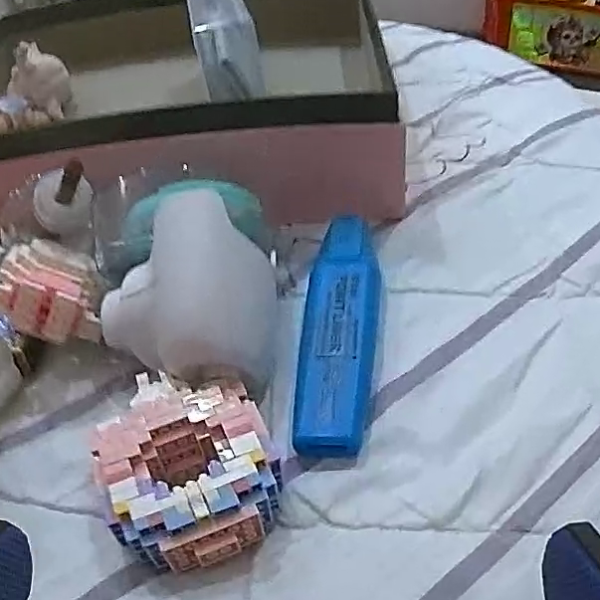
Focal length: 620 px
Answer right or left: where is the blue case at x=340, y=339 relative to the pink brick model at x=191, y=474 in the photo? right
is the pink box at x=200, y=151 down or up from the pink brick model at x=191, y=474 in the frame up
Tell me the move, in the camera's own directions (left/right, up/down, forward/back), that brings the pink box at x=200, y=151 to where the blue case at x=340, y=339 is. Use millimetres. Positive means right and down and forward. (52, 77, -39)
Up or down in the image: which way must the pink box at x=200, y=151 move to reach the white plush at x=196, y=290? down
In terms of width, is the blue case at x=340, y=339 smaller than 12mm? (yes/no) no
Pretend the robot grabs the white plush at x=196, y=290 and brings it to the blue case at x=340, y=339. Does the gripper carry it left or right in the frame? right
